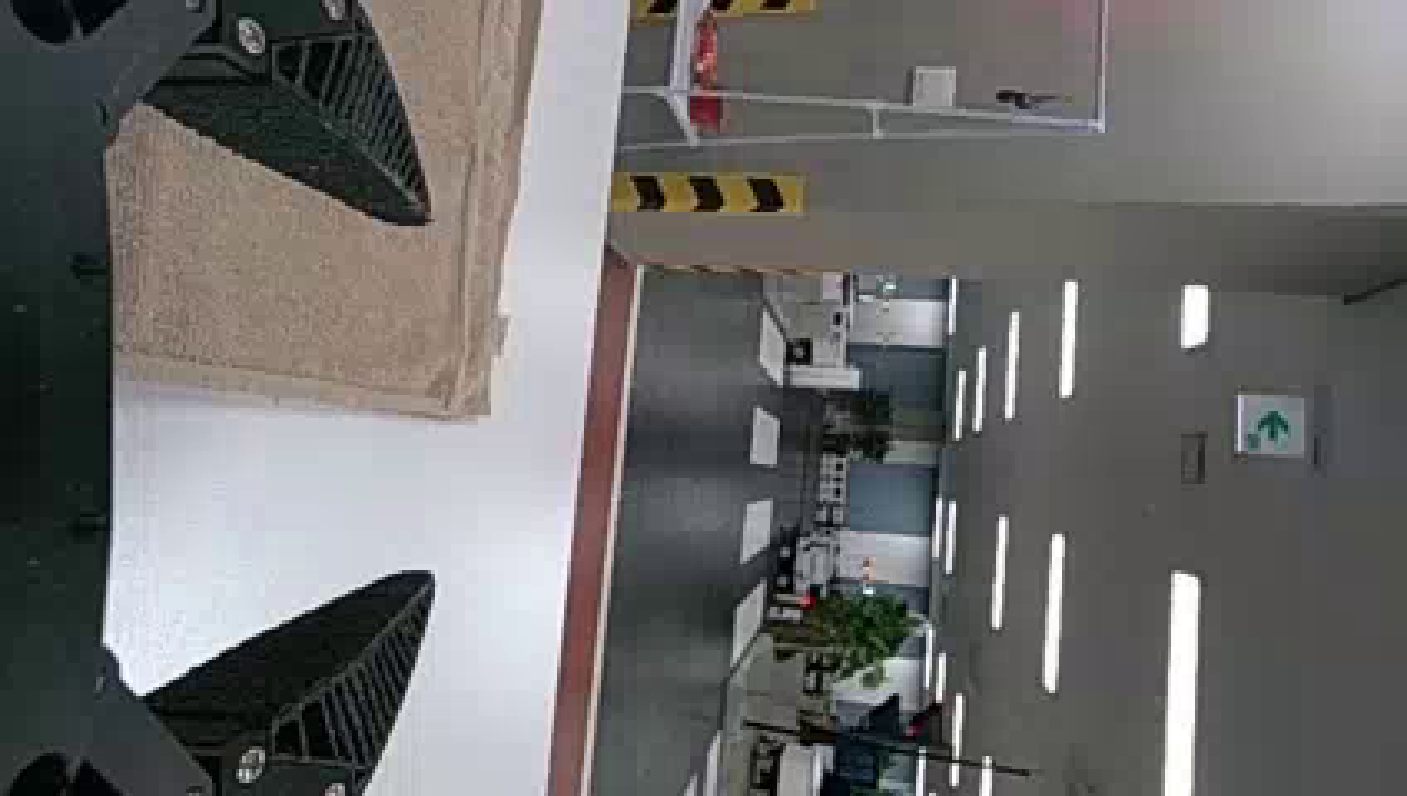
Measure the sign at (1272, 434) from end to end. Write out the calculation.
True size: about 22.5 cm
Opposite edges: (1272, 396), (1272, 456)
Size in pixels = 456 - 396 = 60 px
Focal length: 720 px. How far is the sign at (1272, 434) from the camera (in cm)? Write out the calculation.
Distance from the camera = focal length * true size / size in pixels = 720 * 22.5 / 60 = 270.0 cm
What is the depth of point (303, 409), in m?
0.308
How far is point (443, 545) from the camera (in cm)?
41.7
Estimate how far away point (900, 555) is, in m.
14.117
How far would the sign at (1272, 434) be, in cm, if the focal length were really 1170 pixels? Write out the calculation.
Distance from the camera = focal length * true size / size in pixels = 1170 * 22.5 / 60 = 438.8 cm
